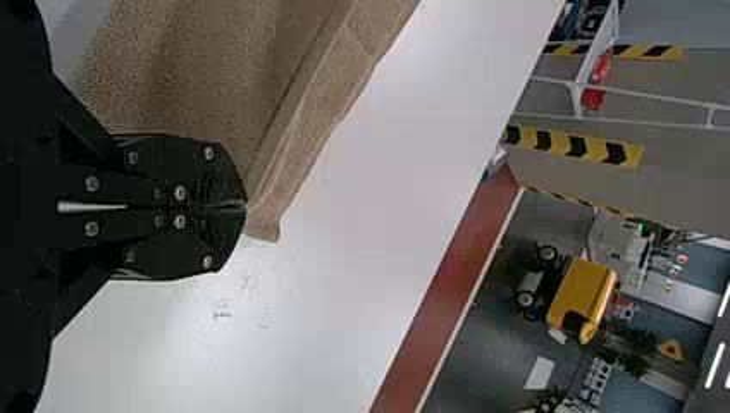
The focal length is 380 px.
Question: Which object lies further away from the lens, the point at (x=687, y=42) or the point at (x=563, y=362)? Answer in a sentence.
Answer: That's the point at (x=563, y=362).

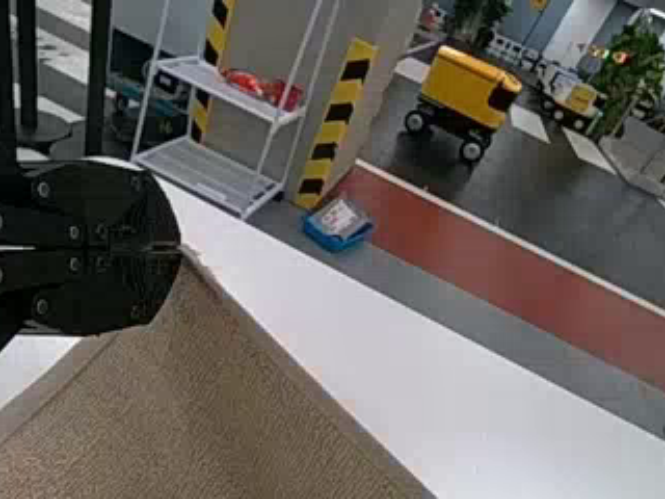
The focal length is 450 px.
Question: Which object lies further away from the lens, the point at (x=562, y=231) or the point at (x=618, y=302)? Answer in a sentence.
Answer: That's the point at (x=562, y=231).

